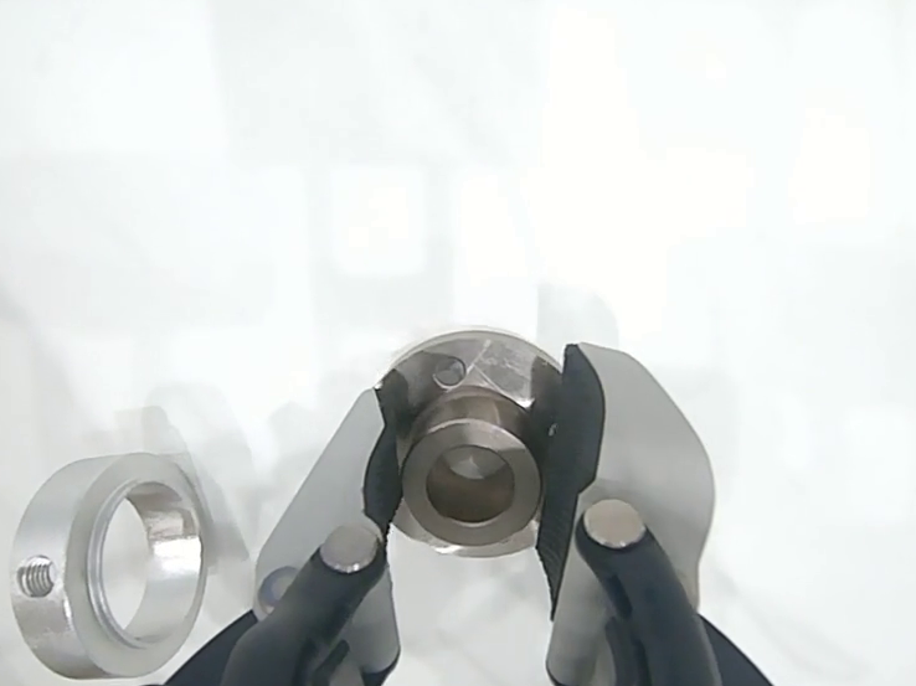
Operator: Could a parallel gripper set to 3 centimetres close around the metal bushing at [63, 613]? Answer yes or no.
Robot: no
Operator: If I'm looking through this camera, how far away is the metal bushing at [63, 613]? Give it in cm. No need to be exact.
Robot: 11 centimetres
